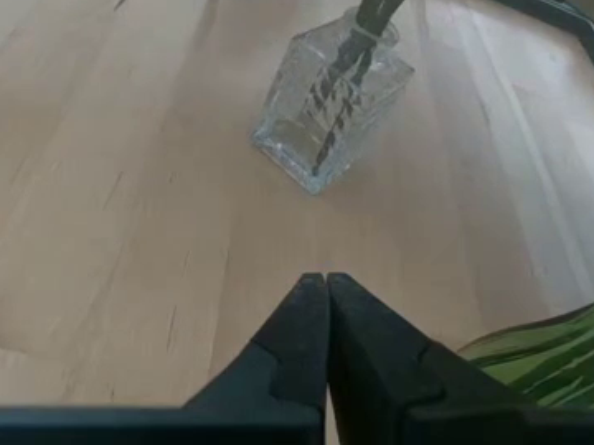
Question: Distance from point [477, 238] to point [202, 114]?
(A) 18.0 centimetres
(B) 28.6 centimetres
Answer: (A)

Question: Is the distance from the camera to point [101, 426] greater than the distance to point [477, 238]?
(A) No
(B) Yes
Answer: (A)

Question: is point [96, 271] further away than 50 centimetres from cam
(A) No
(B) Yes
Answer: (A)

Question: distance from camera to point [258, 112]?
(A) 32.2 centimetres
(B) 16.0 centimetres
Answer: (A)

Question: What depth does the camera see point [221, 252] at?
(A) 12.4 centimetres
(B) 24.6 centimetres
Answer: (B)

